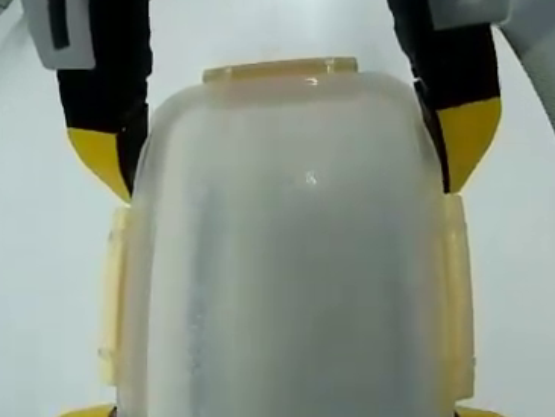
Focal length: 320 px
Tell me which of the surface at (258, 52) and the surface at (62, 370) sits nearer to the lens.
The surface at (62, 370).
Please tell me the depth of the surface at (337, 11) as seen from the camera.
24.1 cm.
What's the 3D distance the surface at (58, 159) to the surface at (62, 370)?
17.1 cm.
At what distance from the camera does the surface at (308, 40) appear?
22.8 cm.
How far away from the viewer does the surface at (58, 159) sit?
23.0 cm.
